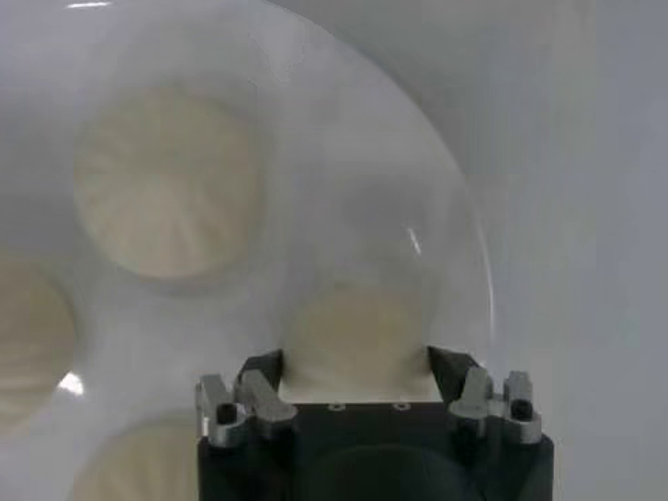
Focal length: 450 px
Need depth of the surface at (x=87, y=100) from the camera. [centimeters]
The distance from the camera to the surface at (x=87, y=100) is 20.1 cm.
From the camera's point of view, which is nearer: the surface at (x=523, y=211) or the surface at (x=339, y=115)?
Of the surface at (x=523, y=211) and the surface at (x=339, y=115), nearest the camera position is the surface at (x=339, y=115).
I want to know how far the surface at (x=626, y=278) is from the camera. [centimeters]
Along the camera's viewing axis, the surface at (x=626, y=278) is 31.6 cm out.
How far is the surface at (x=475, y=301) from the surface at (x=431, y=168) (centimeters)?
The distance of the surface at (x=475, y=301) from the surface at (x=431, y=168) is about 8.4 cm.
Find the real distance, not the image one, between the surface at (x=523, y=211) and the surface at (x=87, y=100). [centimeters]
Going straight from the surface at (x=523, y=211) to the surface at (x=87, y=100) covers 25.0 cm.
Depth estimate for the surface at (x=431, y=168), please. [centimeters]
The distance from the camera to the surface at (x=431, y=168) is 25.0 cm.
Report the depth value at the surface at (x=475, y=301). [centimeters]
In camera coordinates, the surface at (x=475, y=301) has a depth of 26.8 cm.
